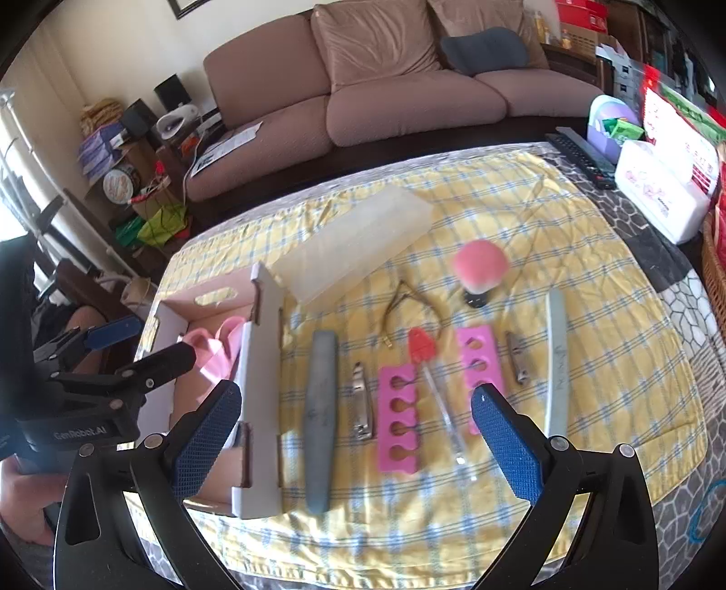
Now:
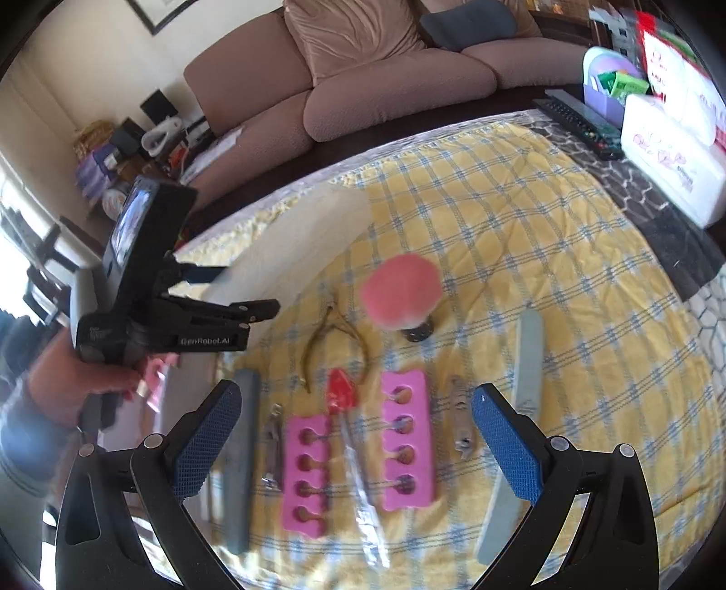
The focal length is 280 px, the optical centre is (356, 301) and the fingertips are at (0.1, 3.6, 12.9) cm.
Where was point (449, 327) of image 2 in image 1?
[499, 298]
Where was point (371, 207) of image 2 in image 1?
[430, 207]
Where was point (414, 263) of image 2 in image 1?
[489, 245]
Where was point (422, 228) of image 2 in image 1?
[469, 227]
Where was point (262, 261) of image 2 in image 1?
[337, 240]
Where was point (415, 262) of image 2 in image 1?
[489, 245]
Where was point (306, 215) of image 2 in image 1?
[372, 206]
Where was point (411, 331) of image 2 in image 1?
[473, 299]
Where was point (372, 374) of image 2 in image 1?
[445, 331]
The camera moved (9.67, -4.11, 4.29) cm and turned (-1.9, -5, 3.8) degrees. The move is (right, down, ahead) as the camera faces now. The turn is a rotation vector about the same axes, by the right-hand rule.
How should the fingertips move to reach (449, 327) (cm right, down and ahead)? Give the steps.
In image 1: (499, 298)
Lens distortion: too large to triangulate
Depth by eye ≈ 19.9 cm
Right of the camera ≈ 6.9 cm
Down from the camera ≈ 2.0 cm
Offset = (right, down, depth) - fingertips = (6.9, 2.0, 19.9) - (0.1, 3.6, 12.9) = (6.8, -1.6, 7.0) cm
Is that point where the fingertips would close? no
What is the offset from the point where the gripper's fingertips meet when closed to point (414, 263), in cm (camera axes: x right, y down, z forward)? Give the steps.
In image 1: (489, 245)
Lens distortion: too large to triangulate
Depth by eye ≈ 16.5 cm
Right of the camera = (x - centre x) * depth / focal length = (414 - 356) * 16.5 / 280 = 3.4 cm
Down from the camera = (y - centre y) * depth / focal length = (263 - 301) * 16.5 / 280 = -2.2 cm
Offset = (right, down, depth) - fingertips = (3.4, -2.2, 16.5) - (0.1, 3.6, 12.9) = (3.3, -5.8, 3.6) cm
Is that point where the fingertips would close? no
